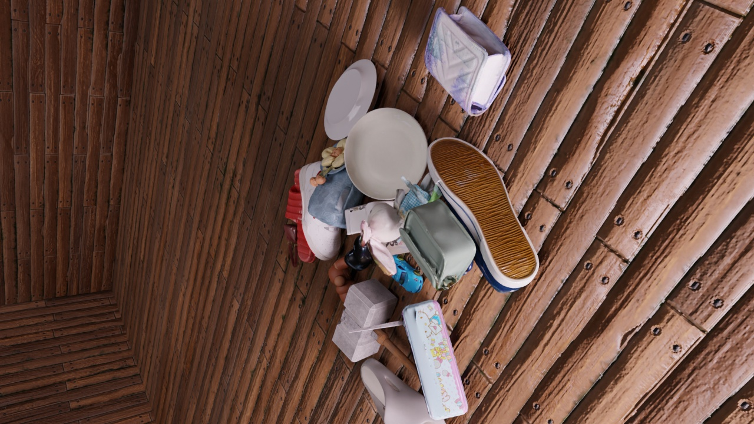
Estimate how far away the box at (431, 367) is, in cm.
101.3
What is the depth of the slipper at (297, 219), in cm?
140.2
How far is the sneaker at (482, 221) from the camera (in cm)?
92.2
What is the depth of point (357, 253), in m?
1.15
